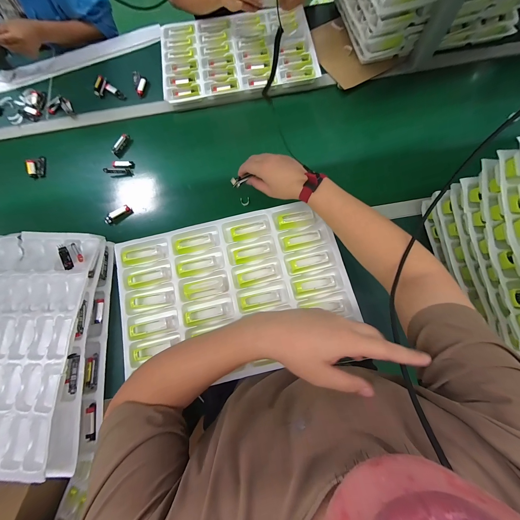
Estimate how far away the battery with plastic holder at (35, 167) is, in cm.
65.6
